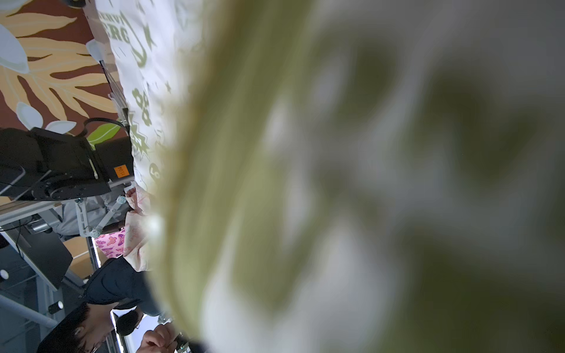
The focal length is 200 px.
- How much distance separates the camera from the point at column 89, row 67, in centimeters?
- Around 46.7 cm.
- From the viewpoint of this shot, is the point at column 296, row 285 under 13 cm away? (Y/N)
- Y
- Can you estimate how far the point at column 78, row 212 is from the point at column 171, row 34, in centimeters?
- They're about 153.0 cm apart.
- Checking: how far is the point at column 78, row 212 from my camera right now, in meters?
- It's roughly 1.129 m from the lens.
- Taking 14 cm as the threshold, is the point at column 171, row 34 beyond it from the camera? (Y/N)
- N
